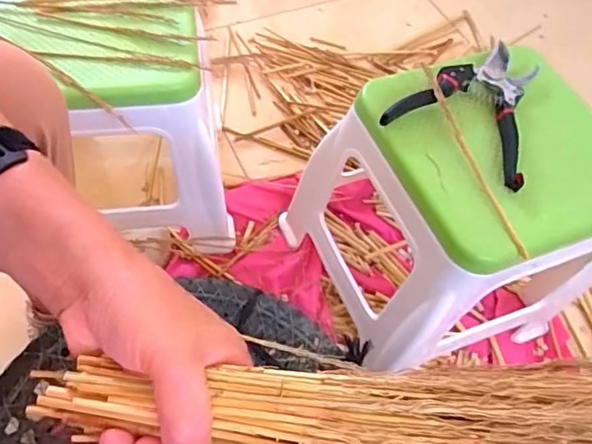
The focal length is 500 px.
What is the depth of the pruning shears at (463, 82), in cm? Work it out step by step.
Opposite edges: (382, 113), (524, 185)
Actual size across the line of sight ≈ 16.6 cm
Size in the image = √((524 − 382)² + (185 − 113)²) = 159 px
Depth = focal length × actual size ÷ size in the image = 500 × 16.6 ÷ 159 = 52.2 cm
